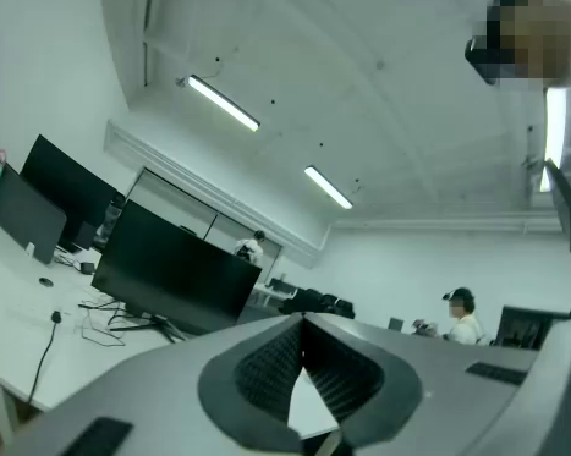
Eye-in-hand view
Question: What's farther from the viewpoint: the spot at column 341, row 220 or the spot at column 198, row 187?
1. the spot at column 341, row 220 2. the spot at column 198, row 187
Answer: 1.

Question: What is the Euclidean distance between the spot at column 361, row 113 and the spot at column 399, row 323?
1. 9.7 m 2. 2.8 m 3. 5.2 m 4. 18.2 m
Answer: 2.

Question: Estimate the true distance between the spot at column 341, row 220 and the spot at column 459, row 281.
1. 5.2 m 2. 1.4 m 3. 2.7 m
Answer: 3.

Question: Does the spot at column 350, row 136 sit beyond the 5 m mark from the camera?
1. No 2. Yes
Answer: 1.

